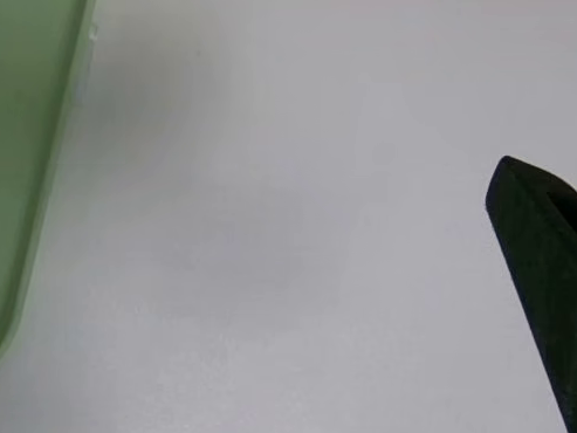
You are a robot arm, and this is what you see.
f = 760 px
### Quick one: depth of the spot at pixel <521, 404>? I need it in millimeters.
310 mm.

### Quick one: depth of the white table @ <371, 142>? I need it in millimeters.
296 mm.

### Quick one: depth of the spot at pixel <549, 245>? I need it in millimeters.
109 mm.

### Quick one: depth of the spot at pixel <249, 280>? I need it in millimeters.
281 mm.

### Quick one: depth of the spot at pixel <411, 204>? I need it in millimeters.
300 mm.

### Quick one: depth of the spot at pixel <40, 341>? I need it in millimeters.
258 mm.

